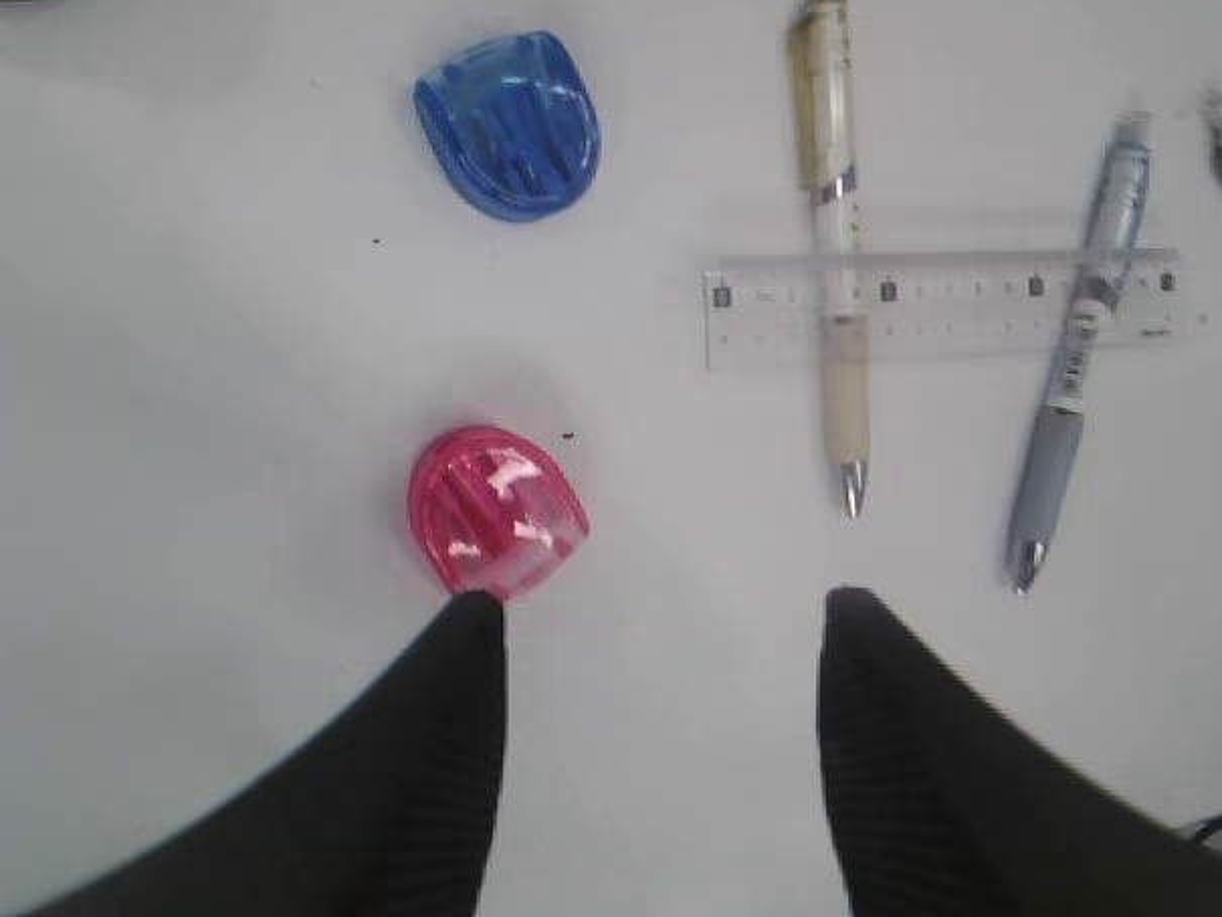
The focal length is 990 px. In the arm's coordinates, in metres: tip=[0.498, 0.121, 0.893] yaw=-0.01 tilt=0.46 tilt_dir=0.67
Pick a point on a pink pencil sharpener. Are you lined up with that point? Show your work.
Pink pencil sharpener: at (499, 512)
Where the gripper would land: (479, 497)
Offset right in the image ≈ 0.005 m
Offset up in the image ≈ -0.004 m
Image right, in the arm's axes = (cos(yaw), sin(yaw)) = (cos(-0.01), sin(-0.01)) = (1.000, -0.010)
Image up, in the arm's axes = (-sin(yaw), cos(yaw)) = (0.010, 1.000)
Move = offset right * image right + offset up * image up = 0.005 * (1.000, -0.010) + (-0.004) * (0.010, 1.000) = (0.005, -0.004) m
New position = tip + move = (0.498, 0.121) + (0.005, -0.004) = (0.503, 0.117) m
Length of the move = sqrt(0.005^2 + (-0.004)^2) = 0.006 m
Lined up (within 0.02 m)? 0.006 < 0.02, so yes
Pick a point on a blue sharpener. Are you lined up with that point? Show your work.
Blue sharpener: at (510, 124)
Where the gripper would land: (479, 497)
Offset right in the image ≈ 0.008 m
Offset up in the image ≈ 0.084 m
Image right, in the arm's axes = (cos(yaw), sin(yaw)) = (cos(-0.01), sin(-0.01)) = (1.000, -0.010)
Image up, in the arm's axes = (-sin(yaw), cos(yaw)) = (0.010, 1.000)
Move = offset right * image right + offset up * image up = 0.008 * (1.000, -0.010) + 0.084 * (0.010, 1.000) = (0.009, 0.084) m
New position = tip + move = (0.498, 0.121) + (0.009, 0.084) = (0.507, 0.205) m
Length of the move = sqrt(0.009^2 + 0.084^2) = 0.084 m
Lined up (within 0.02 m)? 0.084 >= 0.02, so no
